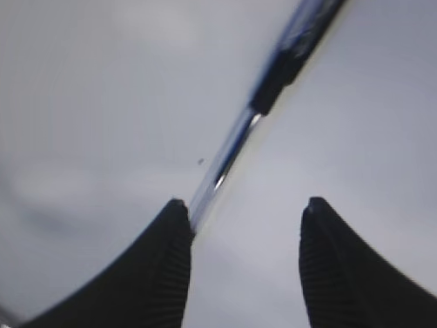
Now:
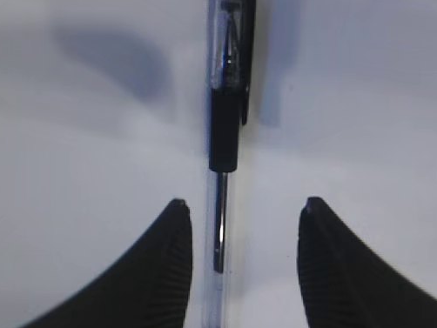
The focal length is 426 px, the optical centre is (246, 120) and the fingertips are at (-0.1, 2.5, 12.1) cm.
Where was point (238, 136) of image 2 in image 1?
[280, 91]
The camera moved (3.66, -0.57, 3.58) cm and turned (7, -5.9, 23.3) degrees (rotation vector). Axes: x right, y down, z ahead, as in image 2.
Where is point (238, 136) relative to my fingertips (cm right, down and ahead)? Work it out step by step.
Match in image 1: (280, 91)
Lens distortion: small
Without the rotation = (280, 91) rotated by (-7, 5.9, -23.3) degrees = (319, 122)
Parallax in x = 319 - 238 = 81 px
Pixels from centre = 319 - 246 = 73 px
Depth = (focal length * move right - pixels from centre * move ahead) / parallax = (426 * 3.66 - 73 * 3.58) / 81 = (1559.16 - 261.34) / 81 = 1297.82 / 81 = 16.0 cm
Right of the camera = (x - centre x) * depth / focal length = (238 - 246) * 16.0 / 426 = -0.3 cm
Down from the camera = (y - centre y) * depth / focal length = (136 - 120) * 16.0 / 426 = 0.6 cm
Offset = (right, down, depth) - fingertips = (-0.3, 0.6, 16.0) - (-0.1, 2.5, 12.1) = (-0.2, -1.9, 3.9) cm
If I closed now, would that point be between the fingertips? no
